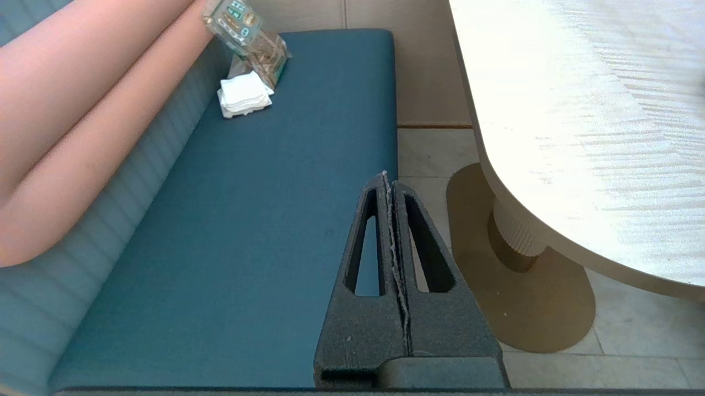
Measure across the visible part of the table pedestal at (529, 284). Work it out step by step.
Real span ≈ 76.8 cm
Opposite edges: (466, 166), (564, 348)
Span in pixels = sqrt((564 - 466)^2 + (348 - 166)^2) = 207 px
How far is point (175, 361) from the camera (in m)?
0.583
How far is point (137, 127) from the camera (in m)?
0.725
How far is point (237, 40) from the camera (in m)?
1.021
